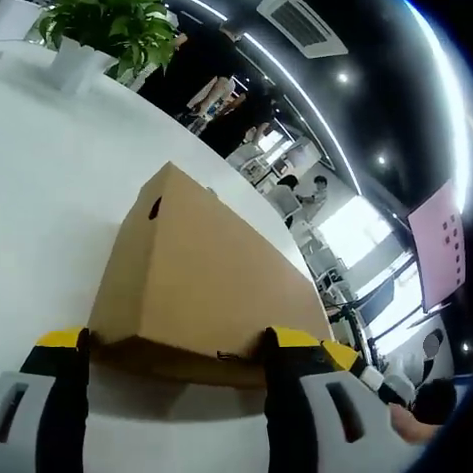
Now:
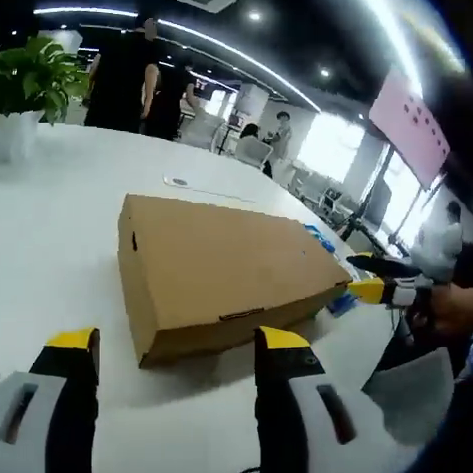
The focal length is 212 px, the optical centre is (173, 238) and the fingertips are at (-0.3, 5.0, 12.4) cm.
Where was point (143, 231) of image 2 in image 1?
[169, 204]
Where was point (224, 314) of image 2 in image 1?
[218, 350]
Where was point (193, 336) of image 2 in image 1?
[170, 358]
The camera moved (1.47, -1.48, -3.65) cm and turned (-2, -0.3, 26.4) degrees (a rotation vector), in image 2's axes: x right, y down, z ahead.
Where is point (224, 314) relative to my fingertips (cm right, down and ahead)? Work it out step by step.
In image 1: (218, 350)
Lens distortion: too large to triangulate
Depth ~ 13.3 cm
Right of the camera ~ 3.4 cm
Down from the camera ~ 5.1 cm
Offset = (right, down, depth) - fingertips = (3.4, 5.1, 13.3) - (-0.3, 5.0, 12.4) = (3.7, 0.1, 0.9) cm
Between the fingers? maybe
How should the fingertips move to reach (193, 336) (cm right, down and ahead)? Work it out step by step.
In image 1: (170, 358)
Lens distortion: too large to triangulate
Depth ~ 13.5 cm
Right of the camera ~ 1.4 cm
Down from the camera ~ 6.8 cm
Offset = (right, down, depth) - fingertips = (1.4, 6.8, 13.5) - (-0.3, 5.0, 12.4) = (1.7, 1.8, 1.1) cm
Between the fingers? maybe
